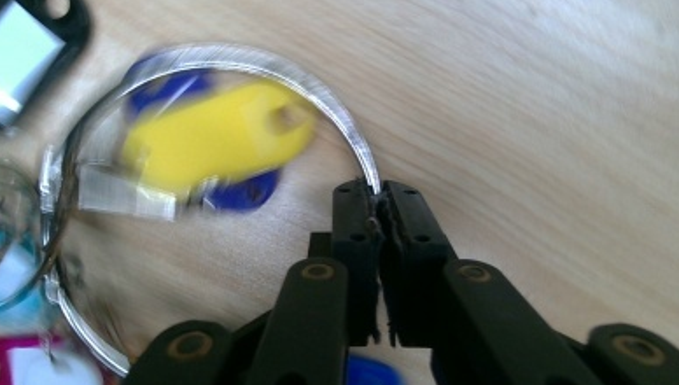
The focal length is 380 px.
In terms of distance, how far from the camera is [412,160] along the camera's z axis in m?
0.106

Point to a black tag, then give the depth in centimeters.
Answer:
(20, 49), 9.7 centimeters

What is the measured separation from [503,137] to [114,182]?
99 mm

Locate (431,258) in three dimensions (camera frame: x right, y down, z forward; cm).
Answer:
(1.8, 1.3, 7.3)

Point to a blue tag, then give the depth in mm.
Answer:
[235, 195], 108 mm

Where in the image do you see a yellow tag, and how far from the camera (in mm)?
(216, 139), 100 mm

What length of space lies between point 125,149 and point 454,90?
0.271ft

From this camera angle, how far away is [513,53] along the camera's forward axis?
9.8 centimetres

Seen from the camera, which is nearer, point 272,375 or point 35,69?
point 272,375

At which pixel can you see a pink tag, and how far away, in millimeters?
(2, 364), 115 millimeters

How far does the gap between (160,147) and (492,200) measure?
0.289ft

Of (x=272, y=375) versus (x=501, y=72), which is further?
(x=501, y=72)

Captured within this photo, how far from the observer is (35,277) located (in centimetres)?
9.3

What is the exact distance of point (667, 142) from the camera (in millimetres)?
103

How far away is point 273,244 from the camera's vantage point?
0.368 feet

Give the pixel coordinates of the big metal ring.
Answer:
(357, 139)

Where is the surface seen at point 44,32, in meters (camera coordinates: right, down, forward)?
(-0.074, -0.040, 0.096)

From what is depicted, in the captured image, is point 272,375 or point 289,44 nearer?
point 272,375

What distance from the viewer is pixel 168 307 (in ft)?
0.387

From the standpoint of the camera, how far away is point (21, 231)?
0.298ft

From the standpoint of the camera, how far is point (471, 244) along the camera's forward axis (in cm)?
11.2

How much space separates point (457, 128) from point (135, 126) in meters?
0.080
